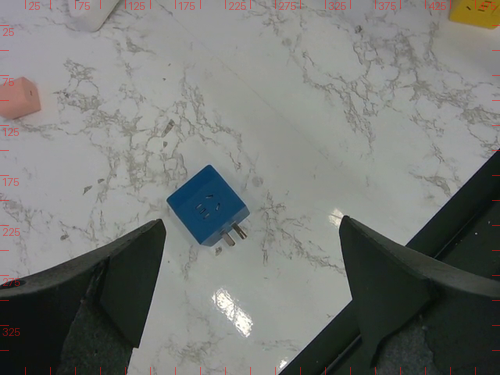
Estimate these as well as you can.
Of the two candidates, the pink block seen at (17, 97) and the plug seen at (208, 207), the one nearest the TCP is the plug.
